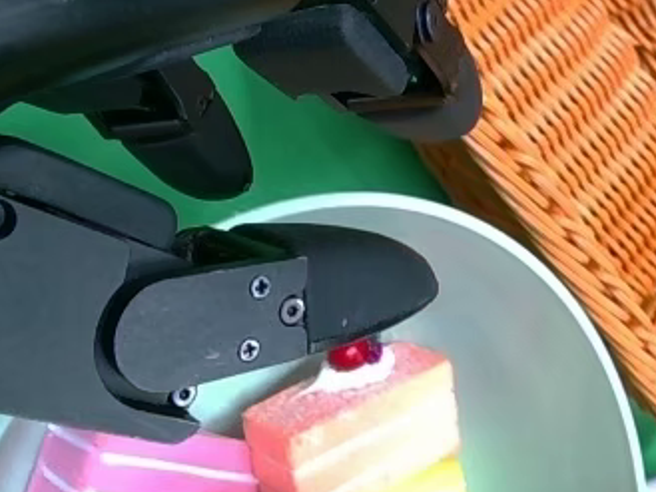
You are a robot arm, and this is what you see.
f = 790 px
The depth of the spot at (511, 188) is 9 in.
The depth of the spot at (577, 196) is 13 in.
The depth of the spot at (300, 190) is 11 in.
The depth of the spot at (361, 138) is 12 in.
